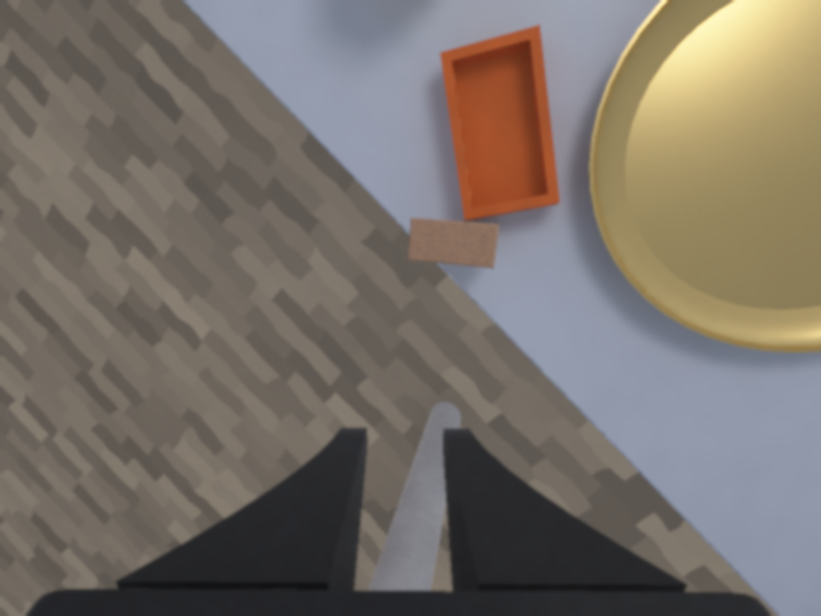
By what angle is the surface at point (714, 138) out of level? 0°
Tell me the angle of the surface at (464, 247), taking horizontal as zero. 0°
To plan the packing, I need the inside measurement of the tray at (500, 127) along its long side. 10.8 cm
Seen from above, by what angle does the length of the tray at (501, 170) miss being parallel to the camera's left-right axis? 80°
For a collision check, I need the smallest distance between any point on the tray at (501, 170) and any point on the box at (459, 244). 0.6 cm
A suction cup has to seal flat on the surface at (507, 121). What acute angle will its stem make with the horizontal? 90°
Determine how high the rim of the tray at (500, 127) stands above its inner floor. 1.6 cm
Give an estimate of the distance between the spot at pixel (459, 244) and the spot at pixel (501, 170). 15.9 cm
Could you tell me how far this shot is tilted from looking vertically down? 15°
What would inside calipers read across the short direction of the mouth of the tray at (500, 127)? 5.6 cm
